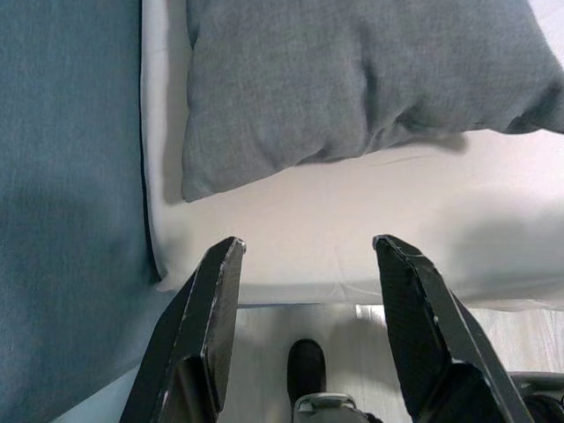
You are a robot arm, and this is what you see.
For my depth test, please say which of the pillow at pixel (352, 79) and the spot at pixel (532, 254) is the farther object.
The spot at pixel (532, 254) sits farther back.
Estimate the distance that separates the spot at pixel (12, 111) and the pillow at pixel (352, 79). (in millimeters)
That's roughly 201 millimetres.
What distance separates the spot at pixel (107, 303) from the camera in millimeters?
Estimated at 277 millimetres.
Determine the distance from the spot at pixel (368, 84) to the spot at pixel (515, 285). (in millimeters)
Looks like 222 millimetres.
Is it more than 110 millimetres from the camera to the spot at pixel (180, 395)? (Y/N)
N.
